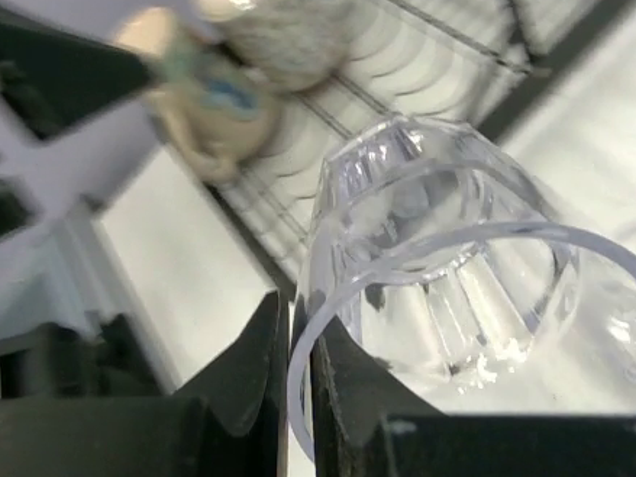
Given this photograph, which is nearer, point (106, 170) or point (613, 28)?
point (613, 28)

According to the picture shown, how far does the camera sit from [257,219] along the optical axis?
0.53 metres

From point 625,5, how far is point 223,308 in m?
0.40

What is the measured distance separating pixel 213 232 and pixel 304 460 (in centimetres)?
23.6

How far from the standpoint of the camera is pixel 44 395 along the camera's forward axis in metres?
0.03

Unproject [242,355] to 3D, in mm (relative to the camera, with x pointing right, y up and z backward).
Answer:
(-13, -20, -95)

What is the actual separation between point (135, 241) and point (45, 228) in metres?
0.16

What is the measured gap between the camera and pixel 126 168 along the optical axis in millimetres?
716

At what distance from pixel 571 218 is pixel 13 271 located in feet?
2.14

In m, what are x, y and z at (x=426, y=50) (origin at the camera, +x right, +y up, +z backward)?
(0.096, 0.167, -0.502)

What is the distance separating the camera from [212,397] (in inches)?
3.00

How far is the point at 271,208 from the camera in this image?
522mm

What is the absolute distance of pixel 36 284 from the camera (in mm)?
691

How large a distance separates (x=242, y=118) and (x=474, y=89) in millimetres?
204

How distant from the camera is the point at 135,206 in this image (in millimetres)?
641

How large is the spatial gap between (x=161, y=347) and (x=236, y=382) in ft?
1.64

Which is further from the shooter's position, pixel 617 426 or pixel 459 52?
pixel 459 52

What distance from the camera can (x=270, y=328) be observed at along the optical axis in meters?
0.11

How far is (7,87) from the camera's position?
22.9cm

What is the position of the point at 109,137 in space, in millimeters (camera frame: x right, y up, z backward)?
(-252, 122, -676)

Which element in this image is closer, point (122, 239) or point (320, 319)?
point (320, 319)

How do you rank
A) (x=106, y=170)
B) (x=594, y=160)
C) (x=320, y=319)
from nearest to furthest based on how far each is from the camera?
(x=320, y=319) < (x=594, y=160) < (x=106, y=170)

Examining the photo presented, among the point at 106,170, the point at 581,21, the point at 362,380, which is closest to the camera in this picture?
the point at 362,380
